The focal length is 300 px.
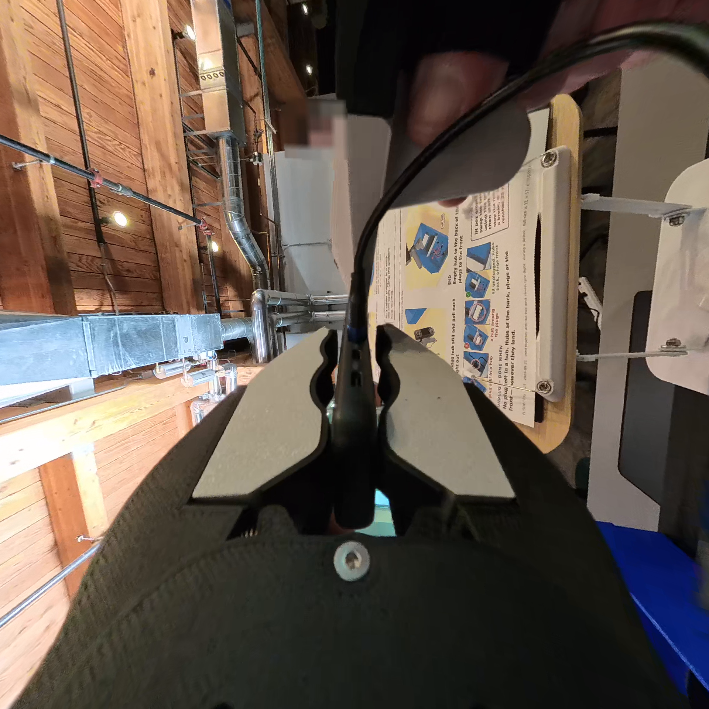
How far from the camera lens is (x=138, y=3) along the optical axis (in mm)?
2586

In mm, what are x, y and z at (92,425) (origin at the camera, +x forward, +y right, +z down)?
(1786, -1575, 427)

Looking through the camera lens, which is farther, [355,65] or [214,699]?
[355,65]

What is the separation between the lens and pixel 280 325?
3504 mm

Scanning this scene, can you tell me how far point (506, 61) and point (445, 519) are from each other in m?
0.109

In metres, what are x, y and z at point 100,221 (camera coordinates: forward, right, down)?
(2.354, -2.009, -1.053)

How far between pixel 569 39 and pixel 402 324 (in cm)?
33.6

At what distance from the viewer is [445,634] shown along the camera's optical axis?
0.041 m

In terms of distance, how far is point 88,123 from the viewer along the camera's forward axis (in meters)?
2.339

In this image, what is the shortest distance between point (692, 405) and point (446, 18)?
435 millimetres

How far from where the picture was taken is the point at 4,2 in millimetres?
1575

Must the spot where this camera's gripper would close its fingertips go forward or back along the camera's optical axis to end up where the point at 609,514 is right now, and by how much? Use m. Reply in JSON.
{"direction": "forward", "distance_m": 0.306}

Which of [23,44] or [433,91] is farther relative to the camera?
[23,44]

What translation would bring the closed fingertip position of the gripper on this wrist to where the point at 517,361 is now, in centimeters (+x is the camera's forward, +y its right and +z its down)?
(14.4, 15.7, 1.8)

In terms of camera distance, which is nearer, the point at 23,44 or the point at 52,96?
the point at 23,44

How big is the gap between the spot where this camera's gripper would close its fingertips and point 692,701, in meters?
0.424

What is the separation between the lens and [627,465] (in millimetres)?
410

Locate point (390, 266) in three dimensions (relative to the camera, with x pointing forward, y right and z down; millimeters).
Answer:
(431, 53, -127)

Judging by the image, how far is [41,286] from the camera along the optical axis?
1758 millimetres

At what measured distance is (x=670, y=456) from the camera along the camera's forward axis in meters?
0.342

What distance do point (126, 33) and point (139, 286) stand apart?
87.30 inches

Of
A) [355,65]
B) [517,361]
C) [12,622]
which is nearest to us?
[355,65]

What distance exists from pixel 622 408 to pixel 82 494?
9.198 ft

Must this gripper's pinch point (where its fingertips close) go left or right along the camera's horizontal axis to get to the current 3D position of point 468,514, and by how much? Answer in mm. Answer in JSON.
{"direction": "right", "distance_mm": 22}

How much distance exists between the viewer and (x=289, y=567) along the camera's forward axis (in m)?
0.048

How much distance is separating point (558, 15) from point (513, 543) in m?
0.130

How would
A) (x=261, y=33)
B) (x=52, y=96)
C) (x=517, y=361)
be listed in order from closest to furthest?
(x=517, y=361) < (x=52, y=96) < (x=261, y=33)
